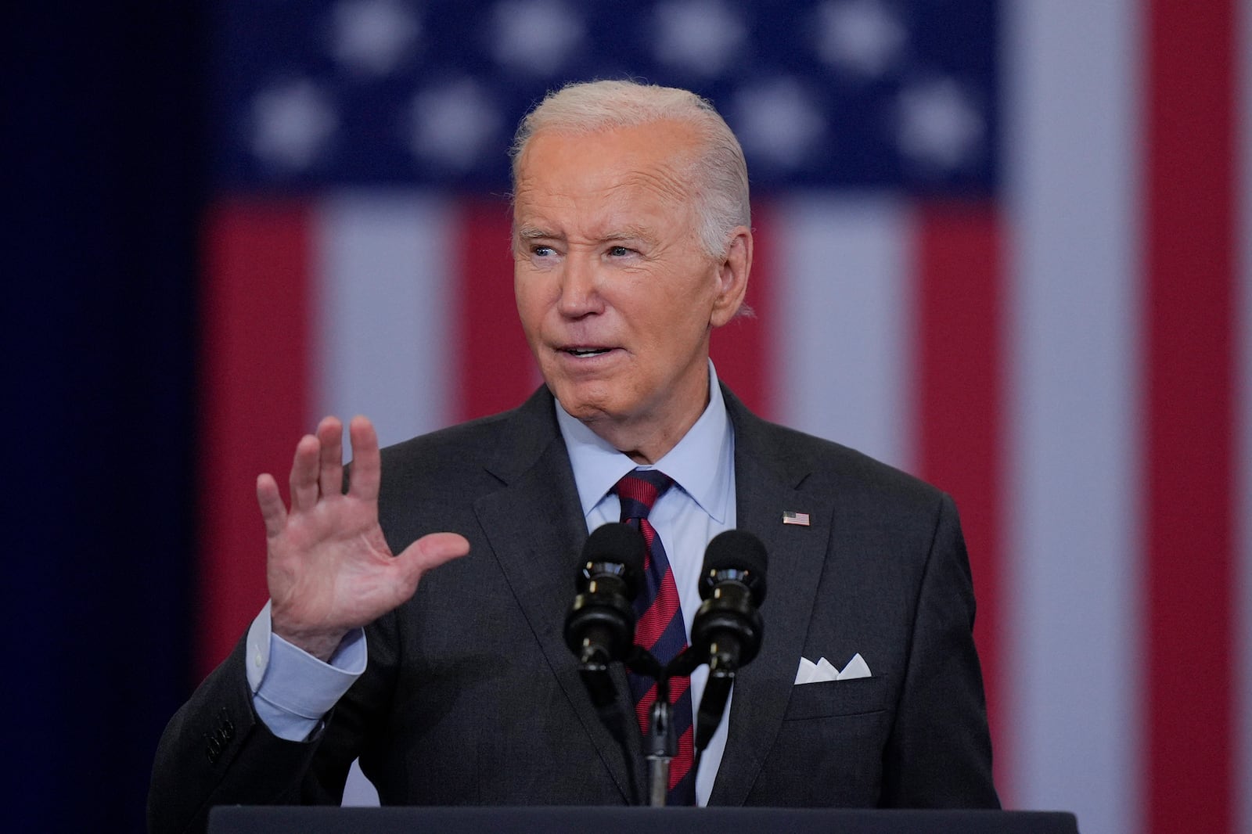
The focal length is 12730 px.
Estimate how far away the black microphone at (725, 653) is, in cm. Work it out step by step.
Opposite edges: (722, 532), (701, 754)
True span parallel to the image plane: about 14.7 cm
Span in the image = sqrt((722 - 701)^2 + (754 - 532)^2) = 223 px
Depth = focal length * true span / span in the image = 12730 * 14.7 / 223 = 839.2 cm
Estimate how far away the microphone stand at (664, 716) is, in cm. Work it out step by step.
Opposite edges: (657, 660), (651, 807)
True span parallel to the image plane: about 9.7 cm
Span in the image = sqrt((657 - 651)^2 + (807 - 660)^2) = 147 px
Depth = focal length * true span / span in the image = 12730 * 9.7 / 147 = 840.0 cm
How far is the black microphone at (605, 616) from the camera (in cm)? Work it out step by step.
Opposite edges: (622, 523), (593, 703)
True span parallel to the image plane: about 12.0 cm
Span in the image = sqrt((622 - 593)^2 + (703 - 523)^2) = 182 px
Depth = focal length * true span / span in the image = 12730 * 12.0 / 182 = 839.3 cm
